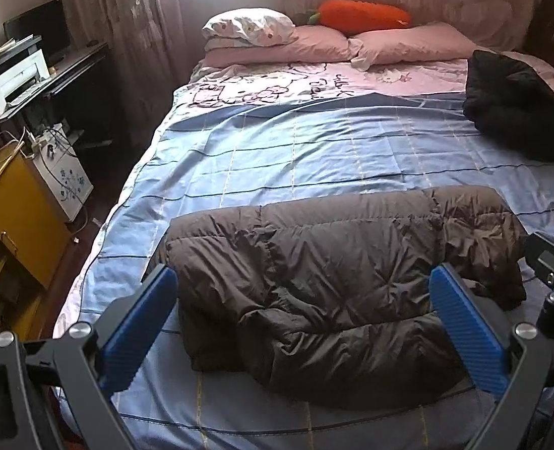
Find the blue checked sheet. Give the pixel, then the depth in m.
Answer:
[302,155], 0.791 m

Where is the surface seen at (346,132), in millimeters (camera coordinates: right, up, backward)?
(199, 264, -844)

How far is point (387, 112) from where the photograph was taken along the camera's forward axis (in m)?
0.896

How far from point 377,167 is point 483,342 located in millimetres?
702

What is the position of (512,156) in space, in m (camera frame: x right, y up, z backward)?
(0.676, 0.173, -0.683)

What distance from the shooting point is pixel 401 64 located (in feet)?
3.820

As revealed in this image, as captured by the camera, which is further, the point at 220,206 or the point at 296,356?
the point at 220,206

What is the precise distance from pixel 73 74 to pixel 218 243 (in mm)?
1495

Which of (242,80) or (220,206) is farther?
(242,80)

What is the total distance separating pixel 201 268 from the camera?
0.434 metres

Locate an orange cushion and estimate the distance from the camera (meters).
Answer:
[365, 13], 1.269 meters

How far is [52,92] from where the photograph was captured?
1125 millimetres

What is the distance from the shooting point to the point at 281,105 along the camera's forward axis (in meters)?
0.974

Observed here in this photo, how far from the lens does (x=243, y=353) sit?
1.419 ft

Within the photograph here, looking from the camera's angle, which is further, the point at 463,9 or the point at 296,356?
the point at 463,9

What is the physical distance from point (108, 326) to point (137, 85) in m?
1.965

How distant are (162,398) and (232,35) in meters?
1.395

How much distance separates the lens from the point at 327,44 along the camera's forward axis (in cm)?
123.7

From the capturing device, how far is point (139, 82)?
1.629 meters
